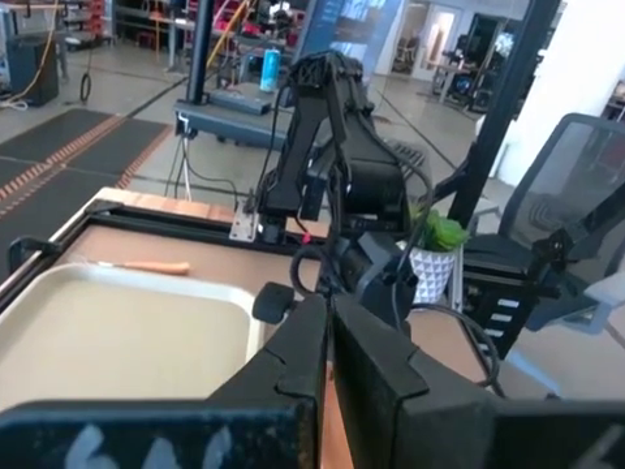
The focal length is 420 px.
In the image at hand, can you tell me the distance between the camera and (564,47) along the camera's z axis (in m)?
3.468

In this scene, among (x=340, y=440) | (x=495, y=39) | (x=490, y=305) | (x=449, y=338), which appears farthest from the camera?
(x=495, y=39)

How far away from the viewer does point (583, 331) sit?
1.606m

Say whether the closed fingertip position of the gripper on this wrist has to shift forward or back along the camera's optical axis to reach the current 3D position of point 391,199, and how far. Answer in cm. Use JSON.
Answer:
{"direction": "forward", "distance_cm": 28.7}

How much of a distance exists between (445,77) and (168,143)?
376.5 cm

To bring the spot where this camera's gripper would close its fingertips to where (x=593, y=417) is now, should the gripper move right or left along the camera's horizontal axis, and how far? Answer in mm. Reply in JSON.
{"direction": "right", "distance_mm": 19}

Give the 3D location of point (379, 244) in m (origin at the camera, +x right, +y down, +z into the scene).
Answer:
(0.058, 0.009, 0.373)

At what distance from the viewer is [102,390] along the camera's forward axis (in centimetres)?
48.6

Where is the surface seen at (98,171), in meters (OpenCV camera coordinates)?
(-1.364, -0.402, 2.608)

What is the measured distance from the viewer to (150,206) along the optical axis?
0.869m

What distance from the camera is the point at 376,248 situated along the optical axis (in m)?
0.370

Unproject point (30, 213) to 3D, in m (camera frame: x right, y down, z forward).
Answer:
(-1.474, -0.113, 2.113)

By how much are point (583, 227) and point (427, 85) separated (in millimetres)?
5111

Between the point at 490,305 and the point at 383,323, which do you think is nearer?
the point at 383,323

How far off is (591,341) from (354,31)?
7.398 ft

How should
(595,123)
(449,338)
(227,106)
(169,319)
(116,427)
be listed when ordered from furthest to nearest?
(595,123) → (227,106) → (449,338) → (169,319) → (116,427)

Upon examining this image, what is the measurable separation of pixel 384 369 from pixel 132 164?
3.011 meters

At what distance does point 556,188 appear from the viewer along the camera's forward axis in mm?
1671

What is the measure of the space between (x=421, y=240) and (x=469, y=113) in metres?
5.226

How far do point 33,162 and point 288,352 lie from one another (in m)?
3.046

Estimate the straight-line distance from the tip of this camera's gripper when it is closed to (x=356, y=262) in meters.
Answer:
0.277

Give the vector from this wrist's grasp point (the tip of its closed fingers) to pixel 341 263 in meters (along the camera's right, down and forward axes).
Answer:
(0.024, 0.008, 0.305)

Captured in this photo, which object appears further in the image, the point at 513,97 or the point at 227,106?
the point at 227,106

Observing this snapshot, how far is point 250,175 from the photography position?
2996 millimetres

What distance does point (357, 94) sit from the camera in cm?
45.6

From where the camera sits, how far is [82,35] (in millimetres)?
4884

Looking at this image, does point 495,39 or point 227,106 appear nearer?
point 227,106
